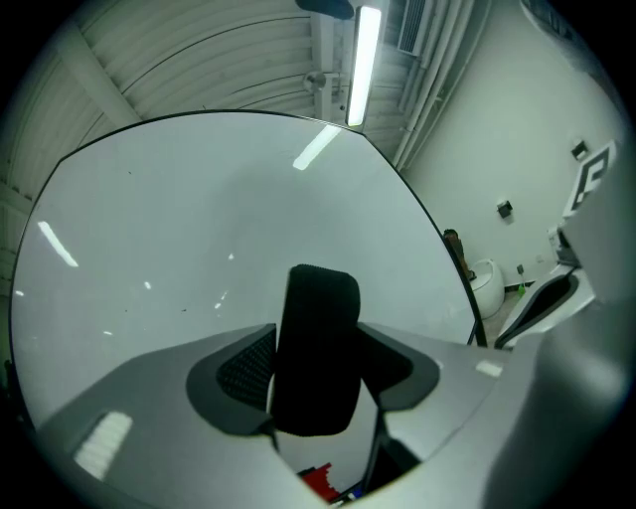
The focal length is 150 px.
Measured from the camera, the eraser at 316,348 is four inches away.
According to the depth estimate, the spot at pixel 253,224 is seven inches from the camera.
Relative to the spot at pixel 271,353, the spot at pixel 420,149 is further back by sixty-one inches.
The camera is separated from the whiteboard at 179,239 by five inches.
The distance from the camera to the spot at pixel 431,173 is sixty-six inches.
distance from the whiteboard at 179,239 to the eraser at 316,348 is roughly seven inches
